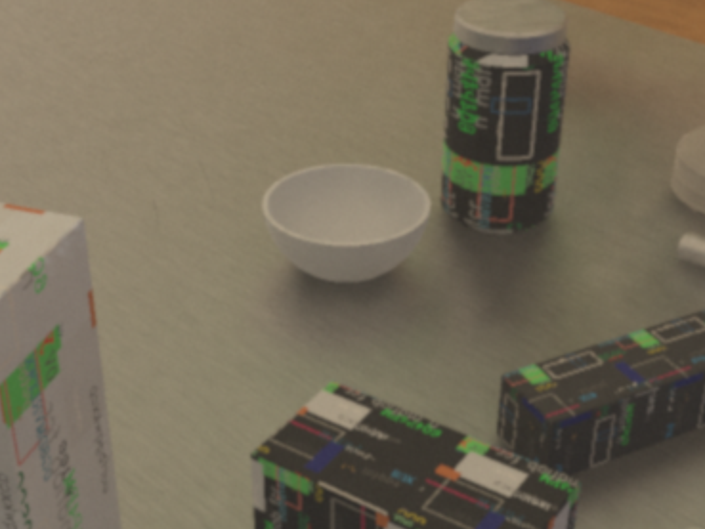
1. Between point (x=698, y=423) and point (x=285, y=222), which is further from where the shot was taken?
point (x=285, y=222)
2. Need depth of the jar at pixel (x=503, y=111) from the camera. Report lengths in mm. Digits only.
802
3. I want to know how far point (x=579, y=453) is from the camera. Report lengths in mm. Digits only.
643
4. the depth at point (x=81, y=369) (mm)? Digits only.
510
